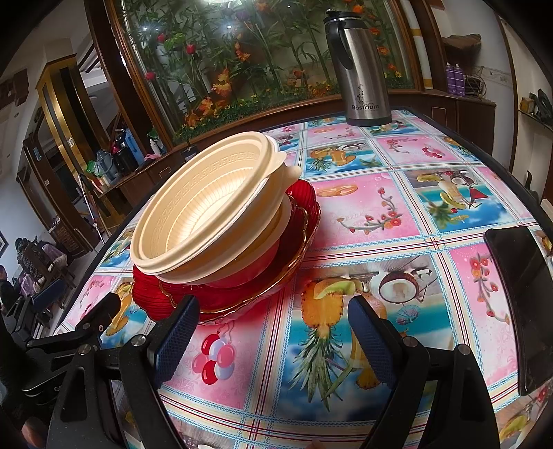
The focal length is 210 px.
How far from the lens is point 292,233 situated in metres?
0.182

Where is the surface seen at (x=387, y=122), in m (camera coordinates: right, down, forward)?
(0.282, -0.286, 0.410)

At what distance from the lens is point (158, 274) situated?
0.131 metres

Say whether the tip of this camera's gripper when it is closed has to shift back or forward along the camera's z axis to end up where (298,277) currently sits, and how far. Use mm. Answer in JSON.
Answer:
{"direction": "forward", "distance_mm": 54}

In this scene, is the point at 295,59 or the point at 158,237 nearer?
the point at 158,237

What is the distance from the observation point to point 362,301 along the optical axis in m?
0.100

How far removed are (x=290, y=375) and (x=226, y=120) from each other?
1.462 m

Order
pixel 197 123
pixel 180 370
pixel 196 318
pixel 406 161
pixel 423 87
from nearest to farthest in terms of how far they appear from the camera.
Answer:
pixel 196 318 < pixel 180 370 < pixel 406 161 < pixel 423 87 < pixel 197 123

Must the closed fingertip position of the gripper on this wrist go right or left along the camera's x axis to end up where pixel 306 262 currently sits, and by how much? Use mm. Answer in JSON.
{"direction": "right", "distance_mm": 29}

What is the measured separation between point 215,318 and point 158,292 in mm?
74

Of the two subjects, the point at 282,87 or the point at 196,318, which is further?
the point at 282,87

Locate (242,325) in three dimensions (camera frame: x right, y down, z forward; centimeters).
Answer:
(-2.6, 7.2, 16.4)

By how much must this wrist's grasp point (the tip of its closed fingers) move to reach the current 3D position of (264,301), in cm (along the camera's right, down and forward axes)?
(-0.9, 1.7, 4.7)

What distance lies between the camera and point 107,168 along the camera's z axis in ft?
4.444

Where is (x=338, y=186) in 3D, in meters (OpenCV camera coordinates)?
(0.086, -0.069, 0.268)

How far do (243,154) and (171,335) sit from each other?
6.50 inches

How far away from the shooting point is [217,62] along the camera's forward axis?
98.0 cm

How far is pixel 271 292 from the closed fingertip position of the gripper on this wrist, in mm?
18

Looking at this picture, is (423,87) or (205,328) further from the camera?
(423,87)

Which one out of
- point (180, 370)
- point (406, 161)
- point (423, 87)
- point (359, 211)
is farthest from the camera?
point (423, 87)

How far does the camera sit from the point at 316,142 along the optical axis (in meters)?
0.420

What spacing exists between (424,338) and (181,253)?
0.169 meters

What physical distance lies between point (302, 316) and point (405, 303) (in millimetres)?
81

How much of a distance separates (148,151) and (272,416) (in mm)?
1835

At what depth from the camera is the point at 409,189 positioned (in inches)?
8.61

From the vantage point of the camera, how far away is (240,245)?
125mm

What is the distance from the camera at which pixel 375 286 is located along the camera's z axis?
0.495 feet
